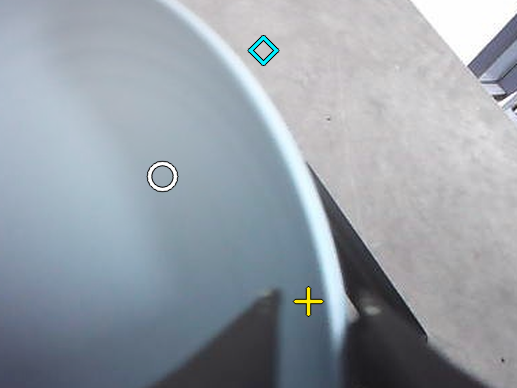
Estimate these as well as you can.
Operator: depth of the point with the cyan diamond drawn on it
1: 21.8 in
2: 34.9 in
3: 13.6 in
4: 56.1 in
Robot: 1
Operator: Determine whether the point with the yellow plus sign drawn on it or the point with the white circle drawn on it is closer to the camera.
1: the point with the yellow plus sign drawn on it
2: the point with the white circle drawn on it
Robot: 1
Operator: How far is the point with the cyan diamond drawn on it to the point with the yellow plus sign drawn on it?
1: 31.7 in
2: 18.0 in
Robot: 2
